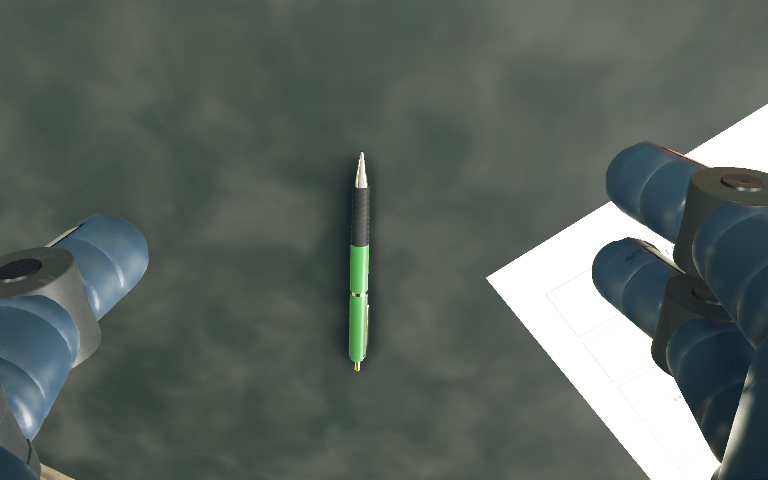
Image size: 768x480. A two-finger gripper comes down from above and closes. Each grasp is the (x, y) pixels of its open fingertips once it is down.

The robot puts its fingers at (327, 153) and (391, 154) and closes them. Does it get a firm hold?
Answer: No

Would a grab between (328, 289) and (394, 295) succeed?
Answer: Yes

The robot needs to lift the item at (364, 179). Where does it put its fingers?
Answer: [[332, 269], [389, 269]]

